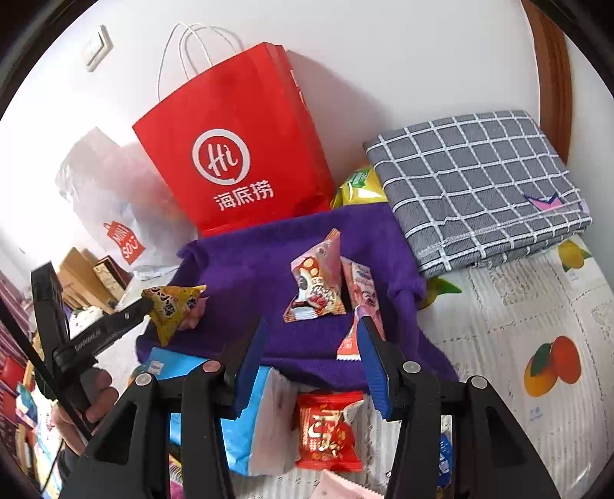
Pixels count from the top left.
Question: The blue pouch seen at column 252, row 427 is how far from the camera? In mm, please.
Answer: The distance between the lens and the blue pouch seen at column 252, row 427 is 127 millimeters.

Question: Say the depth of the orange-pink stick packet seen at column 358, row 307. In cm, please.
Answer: The estimated depth of the orange-pink stick packet seen at column 358, row 307 from the camera is 19.7 centimeters.

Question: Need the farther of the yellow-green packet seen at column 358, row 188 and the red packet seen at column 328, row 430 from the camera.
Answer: When the yellow-green packet seen at column 358, row 188 and the red packet seen at column 328, row 430 are compared by camera distance, the farther is the yellow-green packet.

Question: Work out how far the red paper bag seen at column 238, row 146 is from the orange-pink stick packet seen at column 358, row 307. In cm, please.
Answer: A string stretched from the red paper bag seen at column 238, row 146 to the orange-pink stick packet seen at column 358, row 307 would measure 23.4 centimeters.

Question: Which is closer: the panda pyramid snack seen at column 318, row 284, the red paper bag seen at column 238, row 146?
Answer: Between the red paper bag seen at column 238, row 146 and the panda pyramid snack seen at column 318, row 284, the nearer to the camera turns out to be the panda pyramid snack.

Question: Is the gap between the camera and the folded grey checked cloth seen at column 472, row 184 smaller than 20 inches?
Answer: yep

